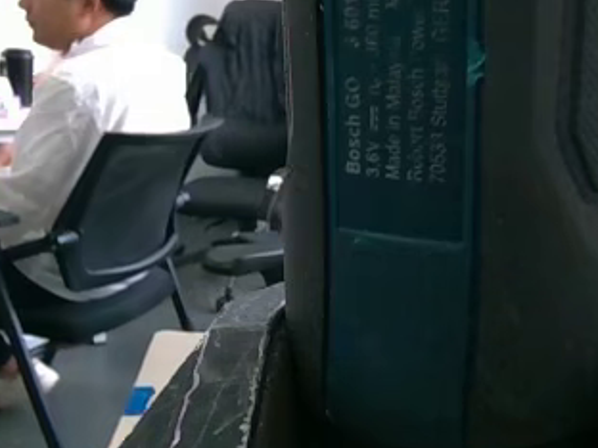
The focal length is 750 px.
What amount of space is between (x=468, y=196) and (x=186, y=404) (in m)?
0.032

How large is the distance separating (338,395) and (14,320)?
163.2 cm

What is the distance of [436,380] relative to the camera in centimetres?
6.9

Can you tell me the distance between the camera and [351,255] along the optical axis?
0.230 ft

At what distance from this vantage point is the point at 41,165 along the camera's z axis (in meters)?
1.599

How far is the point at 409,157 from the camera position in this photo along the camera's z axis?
64mm

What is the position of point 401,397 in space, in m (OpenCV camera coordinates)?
(0.010, 0.016, 0.071)

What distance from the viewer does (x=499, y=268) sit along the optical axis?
0.211 feet

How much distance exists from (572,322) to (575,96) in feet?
0.068

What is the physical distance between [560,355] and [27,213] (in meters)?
1.631

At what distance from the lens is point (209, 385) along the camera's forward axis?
0.073 meters

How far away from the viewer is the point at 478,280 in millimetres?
65

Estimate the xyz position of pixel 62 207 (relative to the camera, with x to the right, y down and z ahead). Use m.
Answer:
(-0.466, -0.034, 1.594)

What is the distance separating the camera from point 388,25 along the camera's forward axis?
0.063m

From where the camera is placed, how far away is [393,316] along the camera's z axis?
0.069m

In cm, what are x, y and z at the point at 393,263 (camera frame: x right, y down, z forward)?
(0.9, 0.3, 6.8)

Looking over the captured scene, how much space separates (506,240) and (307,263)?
0.020 m

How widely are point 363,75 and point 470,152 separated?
0.011 metres
